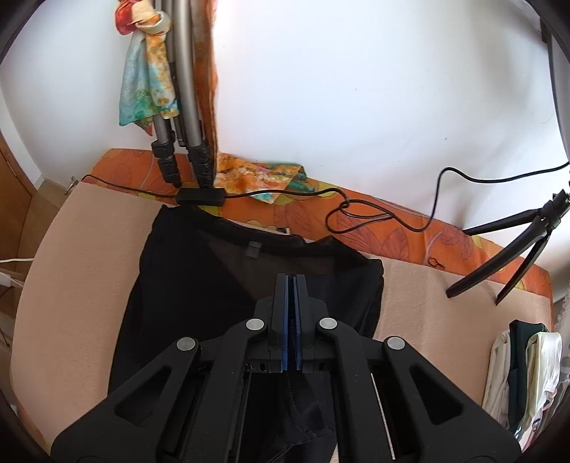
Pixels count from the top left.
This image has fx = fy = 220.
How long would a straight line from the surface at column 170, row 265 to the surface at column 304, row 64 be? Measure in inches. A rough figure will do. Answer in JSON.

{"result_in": 10}

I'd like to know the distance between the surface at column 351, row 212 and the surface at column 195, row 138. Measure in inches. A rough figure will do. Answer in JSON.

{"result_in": 8}

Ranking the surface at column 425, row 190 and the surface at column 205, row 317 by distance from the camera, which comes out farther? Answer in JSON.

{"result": "surface at column 425, row 190"}

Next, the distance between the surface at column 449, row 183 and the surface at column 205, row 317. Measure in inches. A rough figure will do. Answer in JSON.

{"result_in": 13}

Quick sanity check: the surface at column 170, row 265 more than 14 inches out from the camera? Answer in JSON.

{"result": false}

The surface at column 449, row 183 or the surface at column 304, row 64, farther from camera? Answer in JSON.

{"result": "surface at column 449, row 183"}

